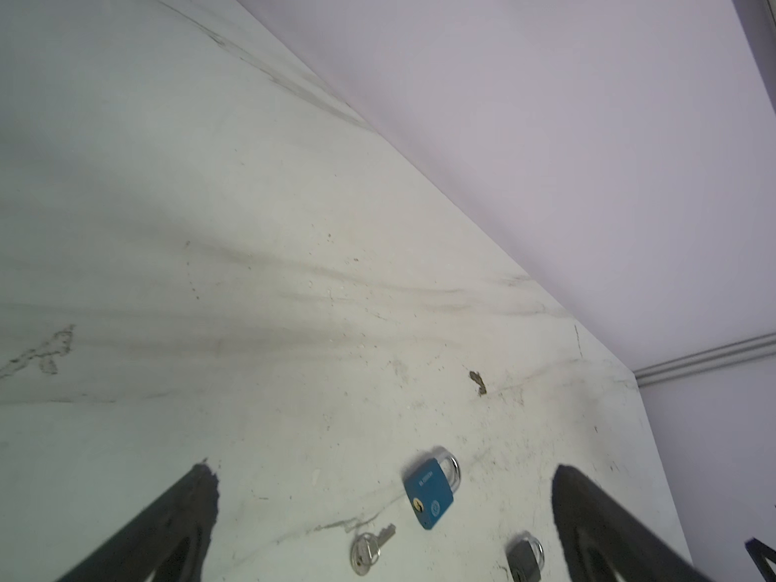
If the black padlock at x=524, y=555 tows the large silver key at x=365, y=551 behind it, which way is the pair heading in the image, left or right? right
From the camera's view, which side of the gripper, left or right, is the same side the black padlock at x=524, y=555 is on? right
